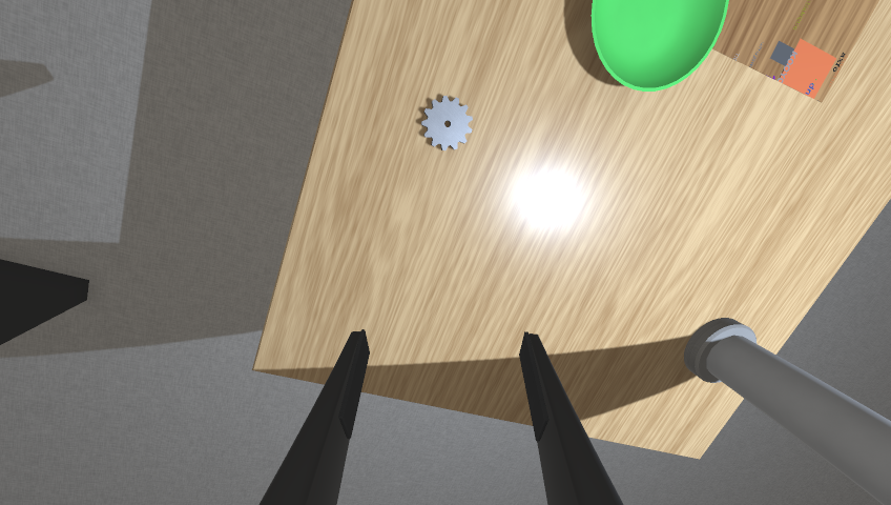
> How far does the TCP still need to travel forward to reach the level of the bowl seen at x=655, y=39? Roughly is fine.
30 cm
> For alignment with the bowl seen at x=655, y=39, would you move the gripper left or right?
Right
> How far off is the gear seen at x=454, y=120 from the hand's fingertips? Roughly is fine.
24 cm
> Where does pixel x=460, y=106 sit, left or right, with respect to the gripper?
Right
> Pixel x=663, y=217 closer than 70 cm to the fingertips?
Yes
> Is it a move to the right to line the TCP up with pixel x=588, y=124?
Yes
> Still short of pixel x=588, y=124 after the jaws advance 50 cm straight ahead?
No
